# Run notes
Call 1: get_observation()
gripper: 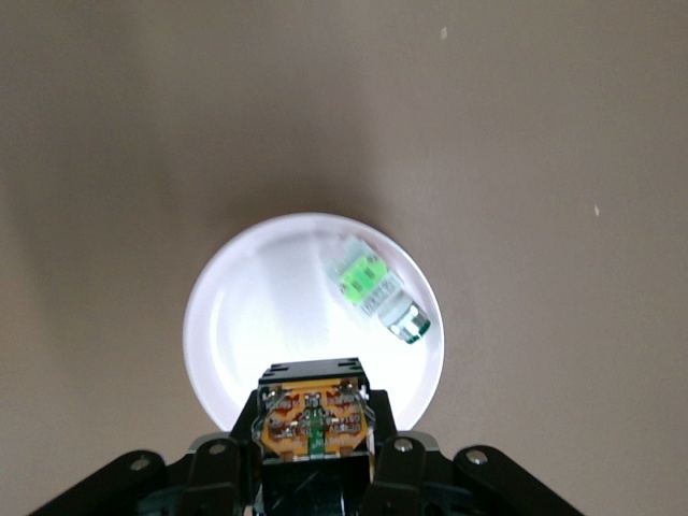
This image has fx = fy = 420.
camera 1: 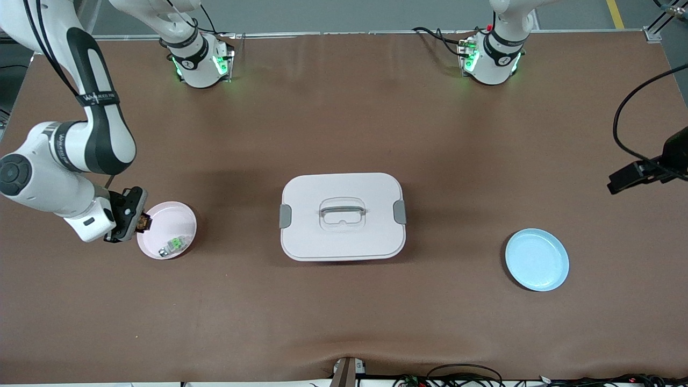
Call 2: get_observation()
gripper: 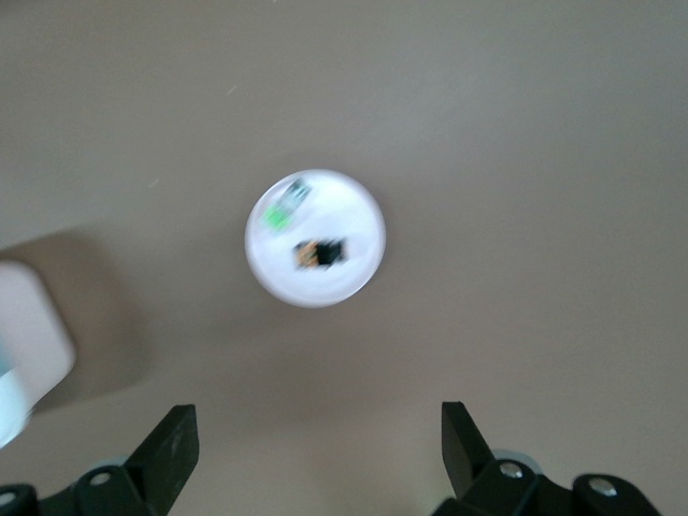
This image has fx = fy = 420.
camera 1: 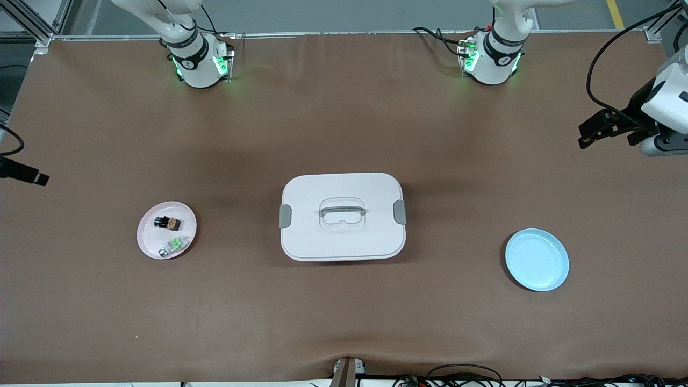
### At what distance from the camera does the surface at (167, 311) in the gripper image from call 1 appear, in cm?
31.2

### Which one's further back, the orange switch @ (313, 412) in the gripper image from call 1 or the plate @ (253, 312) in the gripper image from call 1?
plate

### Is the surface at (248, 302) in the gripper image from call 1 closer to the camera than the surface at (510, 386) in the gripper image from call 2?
yep

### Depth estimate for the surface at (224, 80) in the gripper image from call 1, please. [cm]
29.7

